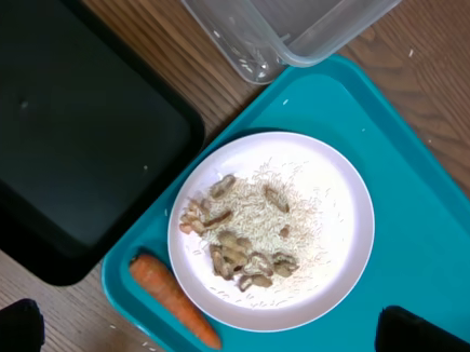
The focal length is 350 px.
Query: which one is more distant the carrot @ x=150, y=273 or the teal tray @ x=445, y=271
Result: The teal tray
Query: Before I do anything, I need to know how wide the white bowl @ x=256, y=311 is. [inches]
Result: 7 inches
